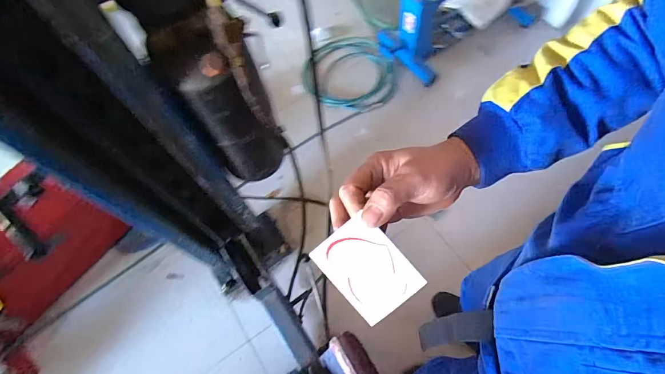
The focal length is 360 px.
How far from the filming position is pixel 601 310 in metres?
0.214

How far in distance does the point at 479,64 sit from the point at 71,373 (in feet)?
7.125

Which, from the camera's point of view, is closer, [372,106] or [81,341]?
[81,341]

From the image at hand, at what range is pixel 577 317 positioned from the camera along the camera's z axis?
0.227 m

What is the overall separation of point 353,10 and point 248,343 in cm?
176.4

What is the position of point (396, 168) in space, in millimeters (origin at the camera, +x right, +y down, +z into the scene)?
(56, -16, 313)

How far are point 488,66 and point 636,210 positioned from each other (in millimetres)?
1857

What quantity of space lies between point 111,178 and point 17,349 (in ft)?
3.253

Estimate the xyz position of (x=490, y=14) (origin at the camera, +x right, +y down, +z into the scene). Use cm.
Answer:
(76.1, -83.2, 172.7)

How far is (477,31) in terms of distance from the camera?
1810 mm

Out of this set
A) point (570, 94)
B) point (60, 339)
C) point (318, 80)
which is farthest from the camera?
point (318, 80)

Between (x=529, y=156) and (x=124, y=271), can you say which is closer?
(x=529, y=156)

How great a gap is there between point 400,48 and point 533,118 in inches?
60.39

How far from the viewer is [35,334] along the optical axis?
3.964ft

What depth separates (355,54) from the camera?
1.878 metres

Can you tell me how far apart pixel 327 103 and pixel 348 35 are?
56.2 cm

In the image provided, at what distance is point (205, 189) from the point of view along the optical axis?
2.696 feet

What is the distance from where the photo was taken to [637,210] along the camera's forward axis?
0.219 m

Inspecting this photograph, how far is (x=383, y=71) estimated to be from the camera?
5.650ft

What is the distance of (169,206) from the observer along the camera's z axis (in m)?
0.794

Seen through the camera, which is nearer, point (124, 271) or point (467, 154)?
point (467, 154)

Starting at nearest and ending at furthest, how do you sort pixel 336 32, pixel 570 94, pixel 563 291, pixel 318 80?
pixel 563 291 < pixel 570 94 < pixel 318 80 < pixel 336 32

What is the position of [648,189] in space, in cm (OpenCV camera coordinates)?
(19.1, 0.2, 21.7)
